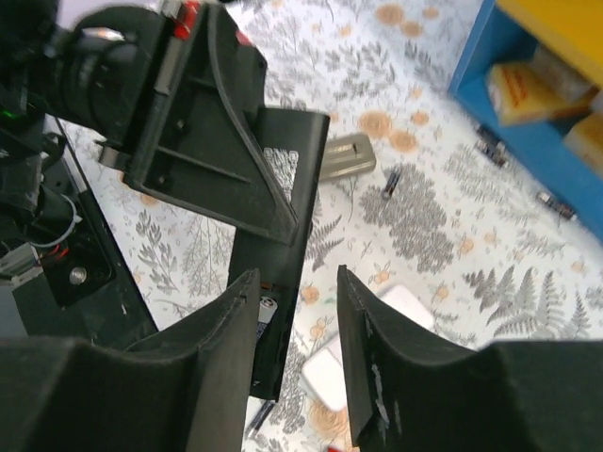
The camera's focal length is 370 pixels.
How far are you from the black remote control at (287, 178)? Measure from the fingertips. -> ~0.057 m
